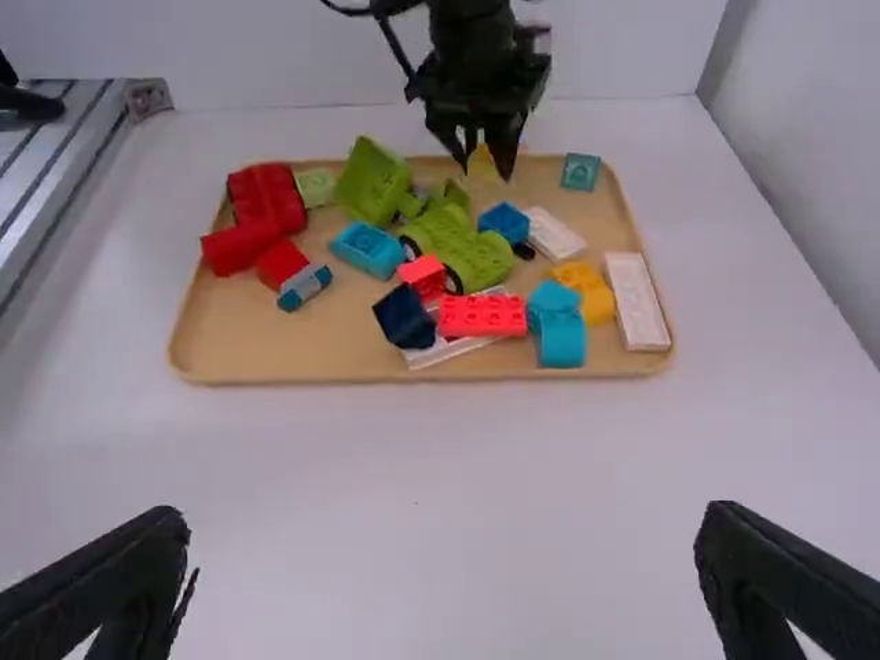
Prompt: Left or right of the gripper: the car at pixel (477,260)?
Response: right

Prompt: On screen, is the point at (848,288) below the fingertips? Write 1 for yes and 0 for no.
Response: 0

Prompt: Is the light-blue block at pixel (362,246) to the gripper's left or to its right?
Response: left

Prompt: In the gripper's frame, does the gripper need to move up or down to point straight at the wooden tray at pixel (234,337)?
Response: down

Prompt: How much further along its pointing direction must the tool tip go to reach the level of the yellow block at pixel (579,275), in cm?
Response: 33.8

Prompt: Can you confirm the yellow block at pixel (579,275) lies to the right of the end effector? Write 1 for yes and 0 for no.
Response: 1

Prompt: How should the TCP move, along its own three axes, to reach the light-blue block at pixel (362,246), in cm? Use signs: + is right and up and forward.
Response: (-6.8, -5.6, 36.6)

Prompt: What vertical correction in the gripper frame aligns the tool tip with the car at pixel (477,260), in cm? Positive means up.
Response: -6.3

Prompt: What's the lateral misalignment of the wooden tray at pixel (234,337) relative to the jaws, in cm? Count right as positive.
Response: -16.2

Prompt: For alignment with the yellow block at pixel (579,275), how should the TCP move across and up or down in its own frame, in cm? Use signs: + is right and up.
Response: (10.7, -7.1)

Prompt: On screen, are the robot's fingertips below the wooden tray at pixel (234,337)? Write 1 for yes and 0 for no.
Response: 1

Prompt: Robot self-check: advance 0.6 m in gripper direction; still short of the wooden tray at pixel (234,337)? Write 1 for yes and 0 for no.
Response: 0

